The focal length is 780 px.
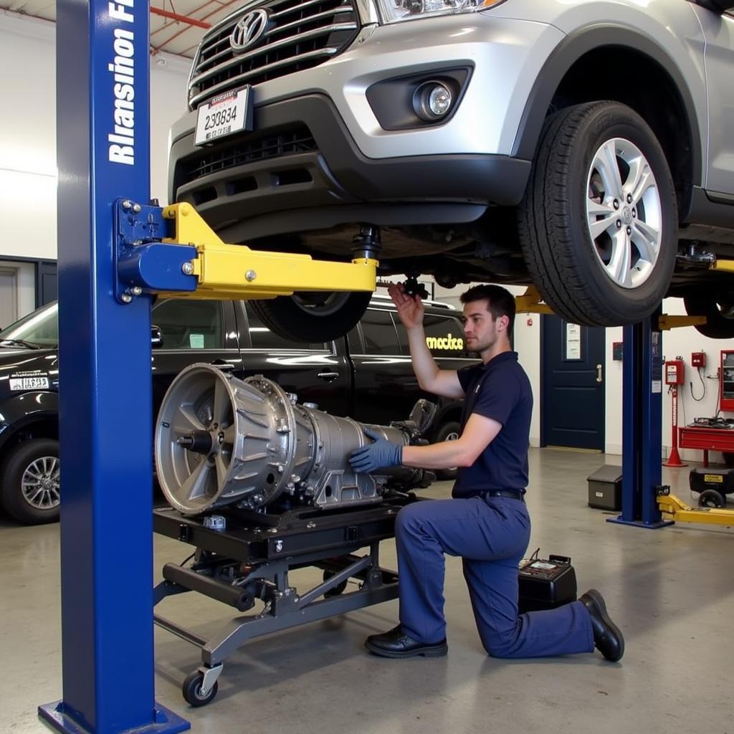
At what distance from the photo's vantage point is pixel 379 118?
2045 millimetres

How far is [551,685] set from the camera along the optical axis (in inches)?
95.8

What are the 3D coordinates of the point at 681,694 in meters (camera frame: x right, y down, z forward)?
(0.95, 0.99, 2.38)

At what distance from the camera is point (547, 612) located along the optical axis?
2.70 m

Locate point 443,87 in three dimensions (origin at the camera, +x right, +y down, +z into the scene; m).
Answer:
(0.20, -0.72, 2.02)

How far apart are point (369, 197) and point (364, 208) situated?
10 centimetres

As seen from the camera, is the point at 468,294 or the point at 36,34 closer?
the point at 468,294

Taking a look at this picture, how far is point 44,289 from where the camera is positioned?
913 centimetres

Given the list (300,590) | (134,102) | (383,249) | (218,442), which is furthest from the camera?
(300,590)

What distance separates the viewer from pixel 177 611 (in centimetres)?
320

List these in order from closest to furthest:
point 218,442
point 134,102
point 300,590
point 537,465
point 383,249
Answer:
point 134,102 < point 218,442 < point 383,249 < point 300,590 < point 537,465

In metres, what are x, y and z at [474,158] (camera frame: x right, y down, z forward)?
(0.28, -0.54, 2.01)

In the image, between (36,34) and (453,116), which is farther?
(36,34)

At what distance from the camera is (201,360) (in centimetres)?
496

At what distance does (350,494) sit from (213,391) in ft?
1.95

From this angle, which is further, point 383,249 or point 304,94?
point 383,249

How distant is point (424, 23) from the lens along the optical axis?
2.05m

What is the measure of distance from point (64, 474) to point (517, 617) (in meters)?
1.57

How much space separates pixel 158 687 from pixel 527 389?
1.54 m

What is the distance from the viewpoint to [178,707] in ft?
7.50

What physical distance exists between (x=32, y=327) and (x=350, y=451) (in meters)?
3.25

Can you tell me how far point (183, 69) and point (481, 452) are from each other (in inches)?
381

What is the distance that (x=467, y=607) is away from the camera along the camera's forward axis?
321cm
